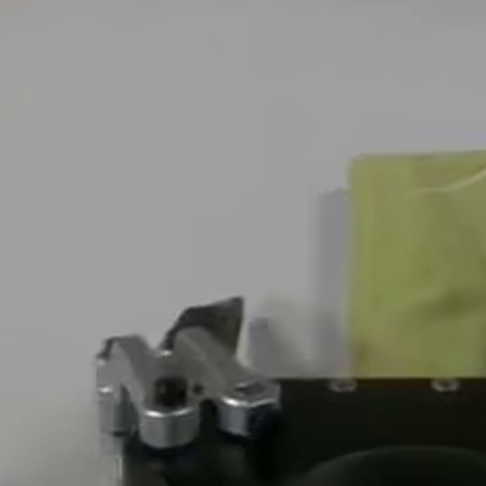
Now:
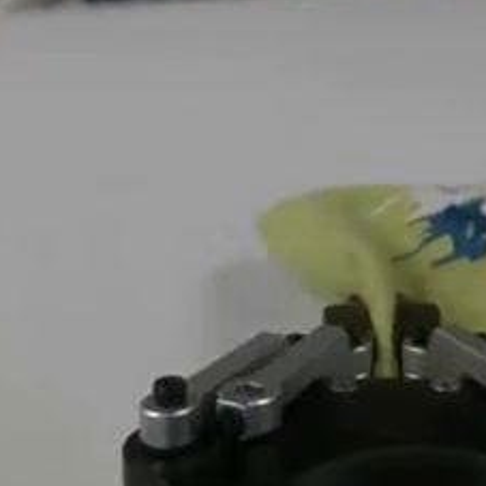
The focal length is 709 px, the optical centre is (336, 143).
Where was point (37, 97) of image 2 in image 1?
[69, 29]
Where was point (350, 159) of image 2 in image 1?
[389, 106]
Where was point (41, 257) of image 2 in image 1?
[68, 191]
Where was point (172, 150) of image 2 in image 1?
[205, 89]
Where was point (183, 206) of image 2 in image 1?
[214, 146]
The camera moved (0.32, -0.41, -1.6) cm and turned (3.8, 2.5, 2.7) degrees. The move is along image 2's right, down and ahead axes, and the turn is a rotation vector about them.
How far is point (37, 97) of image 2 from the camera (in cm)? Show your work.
Same point in image 1: (69, 29)
Lens distortion: small
Without the rotation = (69, 29) rotated by (-3.8, -2.5, -2.7) degrees = (31, 89)
Shift in y = 89 - 97 = -8 px, too small to triangulate
Estimated depth ≈ 46.4 cm
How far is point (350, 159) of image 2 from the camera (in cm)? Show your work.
Same point in image 1: (389, 106)
Lens distortion: small
Without the rotation = (389, 106) rotated by (-3.8, -2.5, -2.7) degrees = (357, 151)
Shift in y = 151 - 159 = -8 px, too small to triangulate
Estimated depth ≈ 37.7 cm
